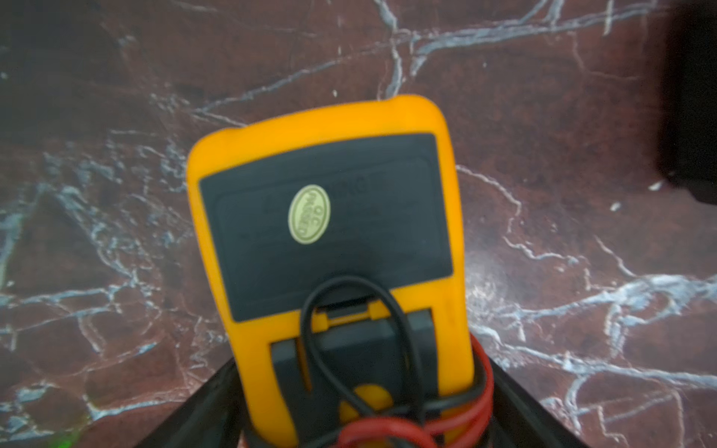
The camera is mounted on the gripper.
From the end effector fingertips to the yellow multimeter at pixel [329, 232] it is 2.4 inches.
